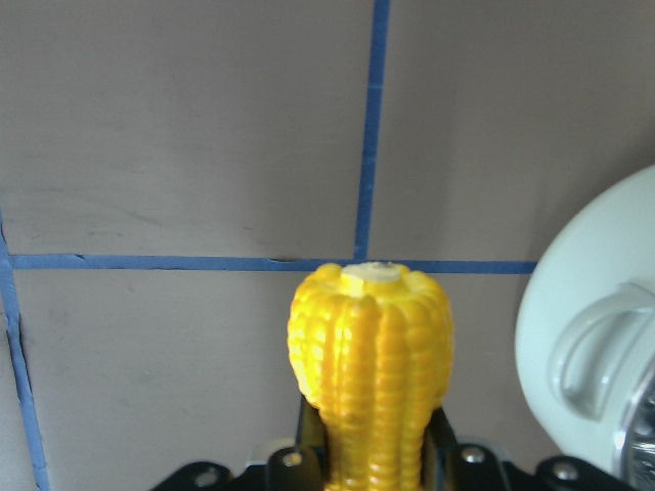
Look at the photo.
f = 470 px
Now find how far the point at (209, 407) is from the point at (282, 272).
a. 53 cm
b. 26 cm
c. 13 cm
d. 108 cm
c
Which is the more faraway one, the point at (605, 112) or the point at (365, 317)?
a. the point at (605, 112)
b. the point at (365, 317)
a
From the camera, how far is the point at (265, 109)?
a. 29 cm
b. 50 cm
a
From where the camera is, is the point at (468, 64) the more distant one compared to the point at (209, 407)?
a. No
b. Yes
a
